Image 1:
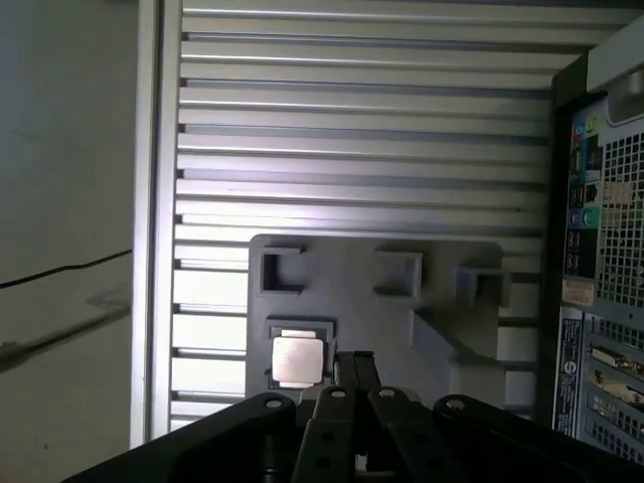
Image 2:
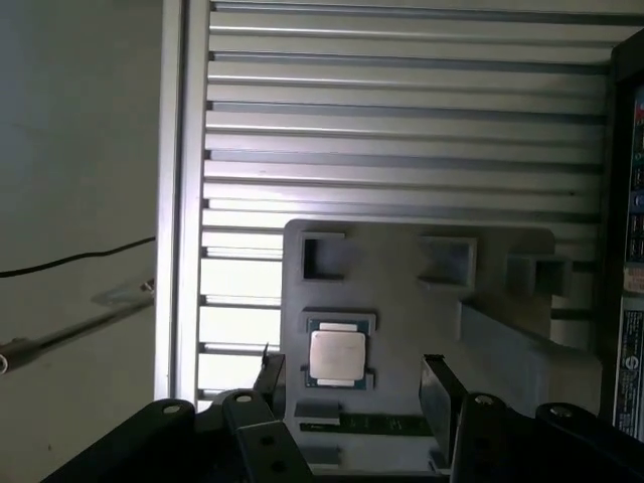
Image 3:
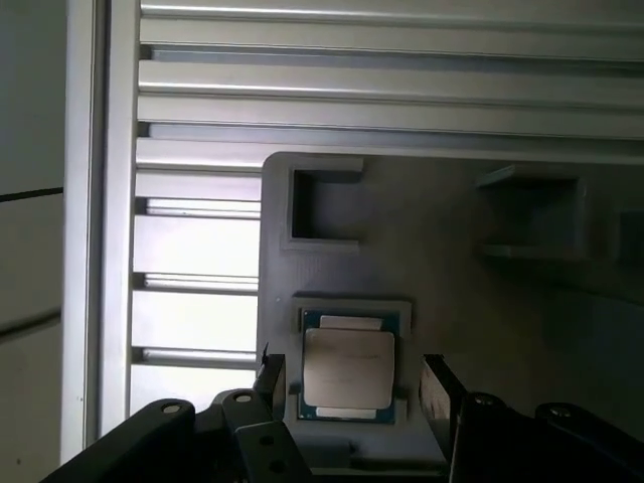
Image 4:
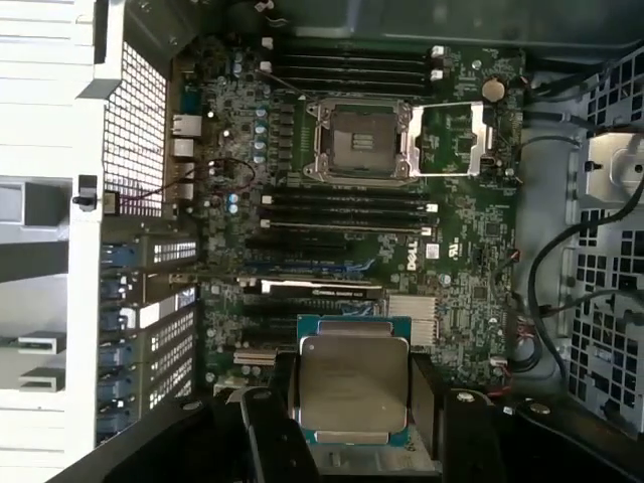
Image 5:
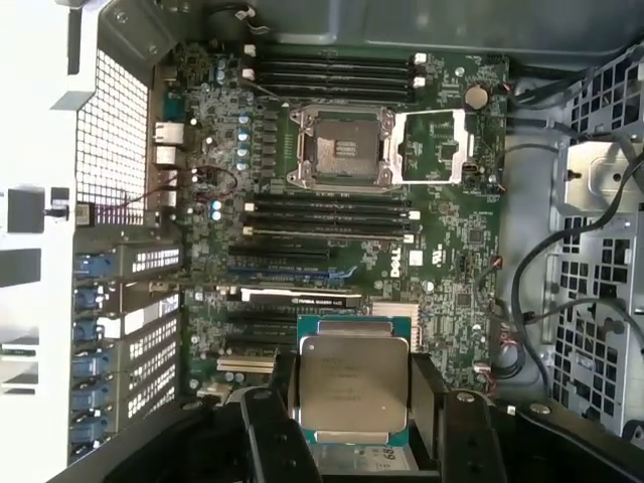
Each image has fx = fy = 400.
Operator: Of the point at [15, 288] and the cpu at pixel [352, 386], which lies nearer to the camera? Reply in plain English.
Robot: In the comparison between the point at [15, 288] and the cpu at pixel [352, 386], the closer to the camera is the cpu at pixel [352, 386].
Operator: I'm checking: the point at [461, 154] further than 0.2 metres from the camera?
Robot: yes
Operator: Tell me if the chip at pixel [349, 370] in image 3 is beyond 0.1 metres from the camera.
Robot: yes
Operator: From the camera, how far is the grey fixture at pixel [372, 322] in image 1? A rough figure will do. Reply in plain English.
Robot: The grey fixture at pixel [372, 322] in image 1 is at a depth of 0.34 metres.
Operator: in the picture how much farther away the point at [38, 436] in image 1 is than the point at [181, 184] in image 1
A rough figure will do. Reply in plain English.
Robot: The difference in camera distance, the point at [38, 436] in image 1 minus the point at [181, 184] in image 1, is 0.88 metres.
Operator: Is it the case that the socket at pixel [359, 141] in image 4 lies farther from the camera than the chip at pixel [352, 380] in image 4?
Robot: yes
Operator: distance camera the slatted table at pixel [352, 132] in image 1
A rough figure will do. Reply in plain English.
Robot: The slatted table at pixel [352, 132] in image 1 sits 0.35 metres from the camera.
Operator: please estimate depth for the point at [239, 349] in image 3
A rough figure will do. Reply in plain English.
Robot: The point at [239, 349] in image 3 appears at a camera distance of 0.21 metres.
